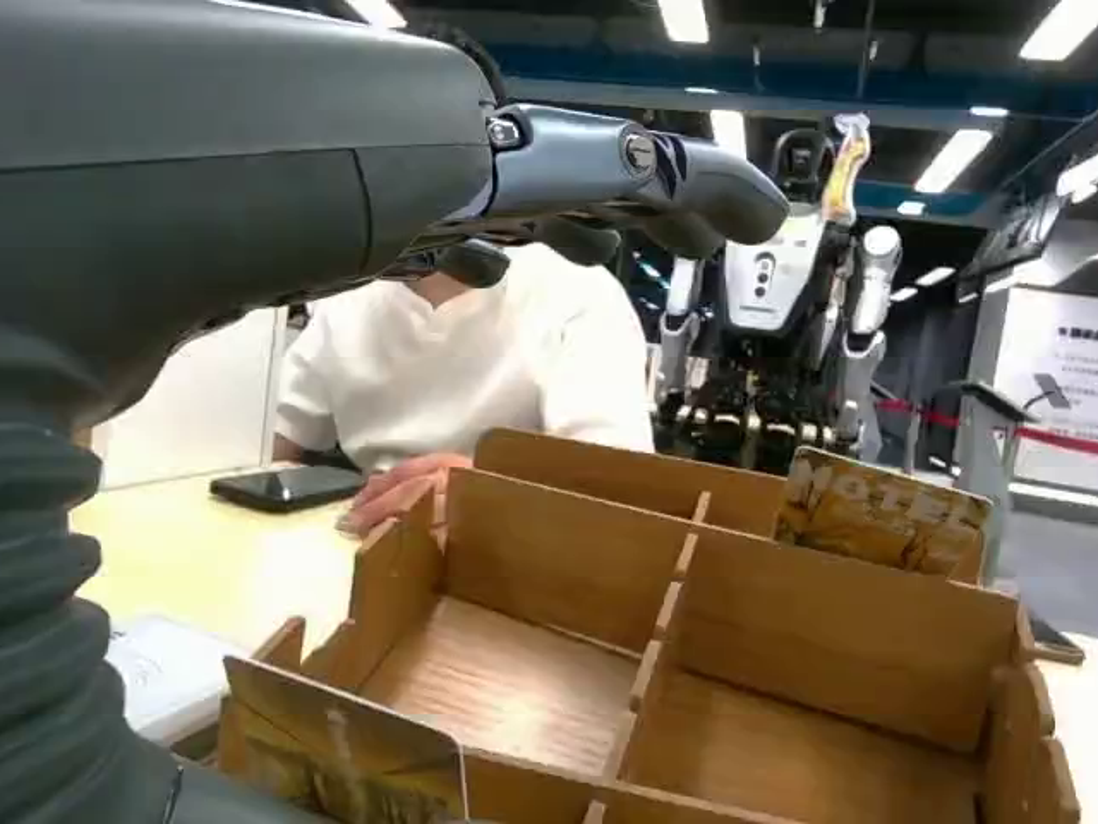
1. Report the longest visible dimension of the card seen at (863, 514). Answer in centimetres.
About 5.5 centimetres, I think.
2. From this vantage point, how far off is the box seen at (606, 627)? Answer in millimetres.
About 264 millimetres.
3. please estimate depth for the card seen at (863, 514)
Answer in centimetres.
Roughly 21.8 centimetres.
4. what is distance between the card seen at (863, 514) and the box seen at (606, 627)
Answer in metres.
About 0.098 metres apart.
